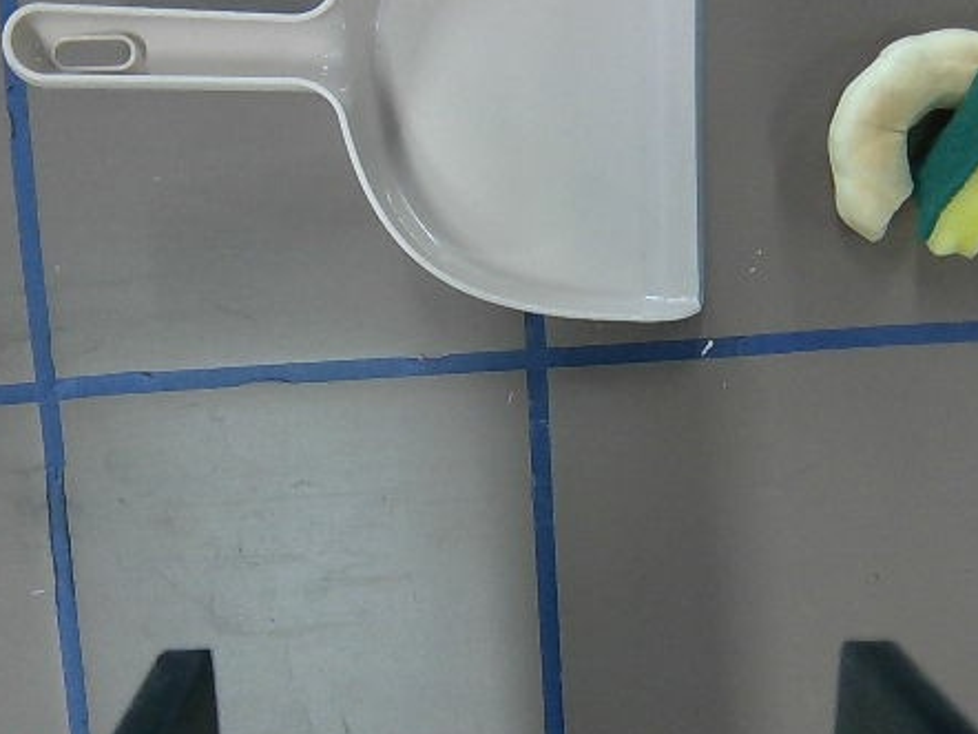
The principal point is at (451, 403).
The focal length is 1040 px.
**Question:** Find the yellow-and-green sponge in the camera frame (x right, y down, z forward) and report its coordinates in centimeters.
**Answer:** 21.9, -9.6, 43.0

**Question:** Output the position of the dustpan handle relative to the camera: x, y, z in centimeters, axes x right, y down, z forward.
**Answer:** -14.1, -14.1, 41.0

